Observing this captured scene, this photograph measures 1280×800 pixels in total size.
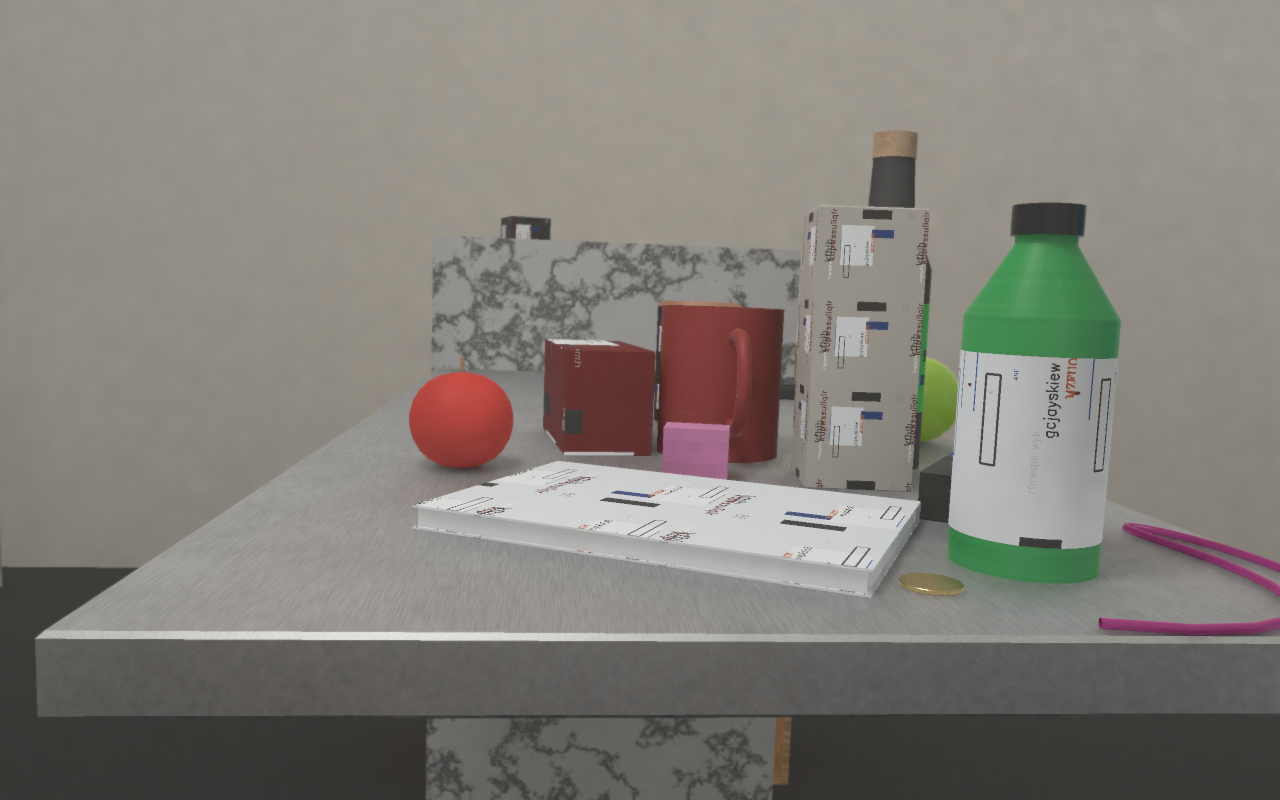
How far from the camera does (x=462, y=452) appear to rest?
1.966 ft

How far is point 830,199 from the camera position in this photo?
322.0 centimetres

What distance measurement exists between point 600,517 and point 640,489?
71 mm

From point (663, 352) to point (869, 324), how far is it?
168mm

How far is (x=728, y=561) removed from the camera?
1.324 ft

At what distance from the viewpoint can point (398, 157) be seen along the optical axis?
306.4cm

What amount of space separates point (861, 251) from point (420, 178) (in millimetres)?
2701

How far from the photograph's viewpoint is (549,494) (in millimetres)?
497

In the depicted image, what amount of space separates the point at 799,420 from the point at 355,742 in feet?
5.453

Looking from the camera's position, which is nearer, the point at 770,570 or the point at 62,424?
the point at 770,570

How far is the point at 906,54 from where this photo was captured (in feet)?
10.475

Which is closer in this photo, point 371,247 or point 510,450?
point 510,450

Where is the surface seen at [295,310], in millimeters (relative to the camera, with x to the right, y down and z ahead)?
(-1092, -284, 3084)

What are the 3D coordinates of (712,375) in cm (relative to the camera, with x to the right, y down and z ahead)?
(5.0, -1.7, 67.2)

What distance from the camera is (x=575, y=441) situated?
0.683 meters

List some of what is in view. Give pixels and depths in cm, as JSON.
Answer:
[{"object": "bottle", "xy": [1035, 408], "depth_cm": 40.3}, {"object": "block", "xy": [696, 449], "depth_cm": 60.1}]

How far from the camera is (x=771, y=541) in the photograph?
41.7 centimetres

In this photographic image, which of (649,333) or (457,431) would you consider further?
(649,333)
